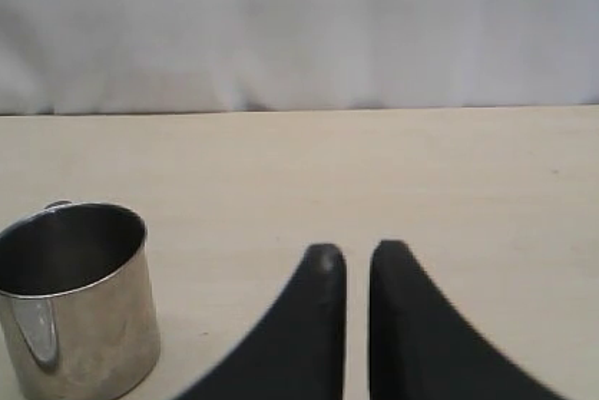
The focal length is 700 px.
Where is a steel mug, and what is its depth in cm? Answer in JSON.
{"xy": [66, 278], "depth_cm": 42.3}
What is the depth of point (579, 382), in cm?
39.2
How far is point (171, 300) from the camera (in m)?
0.461
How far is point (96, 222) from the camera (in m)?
0.418
